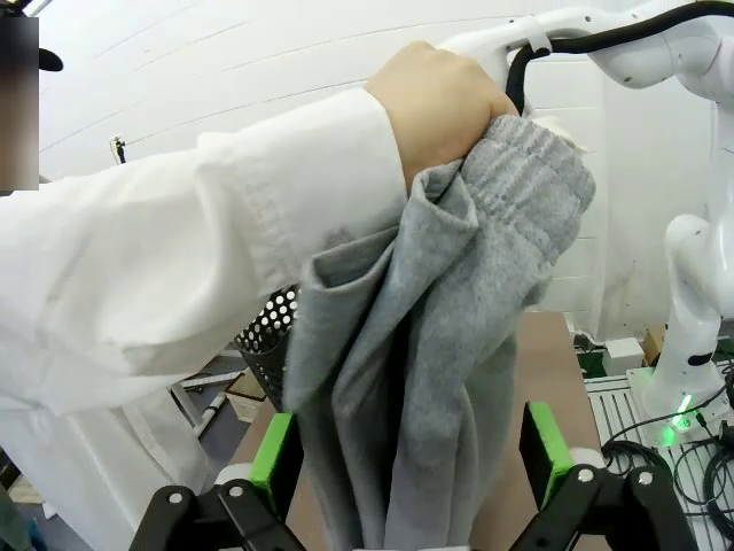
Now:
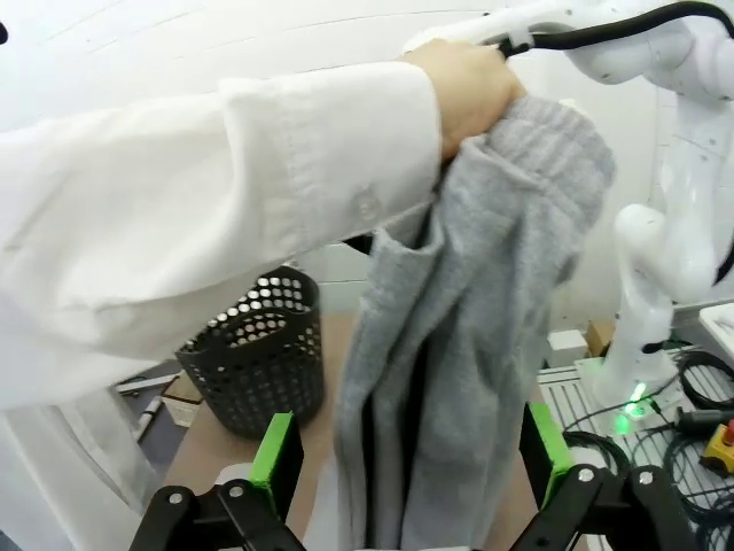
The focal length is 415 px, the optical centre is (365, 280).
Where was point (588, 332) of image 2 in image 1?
[645, 340]
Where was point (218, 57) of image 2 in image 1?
[280, 67]
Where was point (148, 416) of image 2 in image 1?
[212, 411]
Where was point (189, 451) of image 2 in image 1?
[249, 445]
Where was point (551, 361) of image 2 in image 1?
[607, 368]
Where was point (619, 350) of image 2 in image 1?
[667, 361]
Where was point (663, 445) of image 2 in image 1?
[706, 459]
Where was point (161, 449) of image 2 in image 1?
[222, 444]
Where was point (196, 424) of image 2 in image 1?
[258, 420]
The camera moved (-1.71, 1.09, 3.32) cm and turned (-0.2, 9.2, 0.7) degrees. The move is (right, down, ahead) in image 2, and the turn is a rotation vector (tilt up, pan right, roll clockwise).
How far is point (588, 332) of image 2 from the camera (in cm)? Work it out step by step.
Match in image 1: (645, 340)
Lens distortion: too large to triangulate
Depth by eye ≈ 163.4 cm
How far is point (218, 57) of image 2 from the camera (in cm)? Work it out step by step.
Match in image 1: (280, 67)
Lens distortion: too large to triangulate
Depth by eye ≈ 151.7 cm
